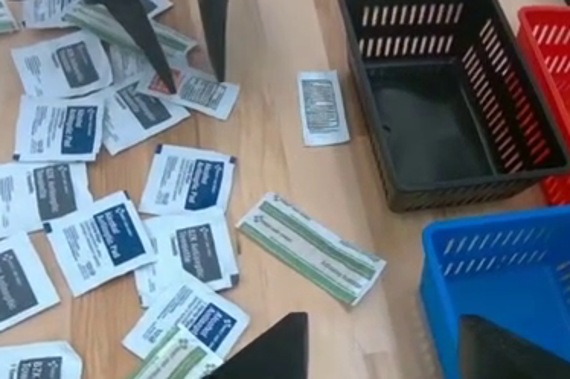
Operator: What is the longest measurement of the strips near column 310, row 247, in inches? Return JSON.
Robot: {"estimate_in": 3.5}
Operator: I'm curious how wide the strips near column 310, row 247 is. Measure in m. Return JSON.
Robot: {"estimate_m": 0.034}
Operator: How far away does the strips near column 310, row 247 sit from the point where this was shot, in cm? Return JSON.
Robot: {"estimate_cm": 30.2}
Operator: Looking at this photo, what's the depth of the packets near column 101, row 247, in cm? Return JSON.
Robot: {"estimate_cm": 28.1}
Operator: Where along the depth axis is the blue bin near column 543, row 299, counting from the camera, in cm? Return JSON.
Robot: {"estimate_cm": 30.5}
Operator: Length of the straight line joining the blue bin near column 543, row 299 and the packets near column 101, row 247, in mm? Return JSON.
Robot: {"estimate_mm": 265}
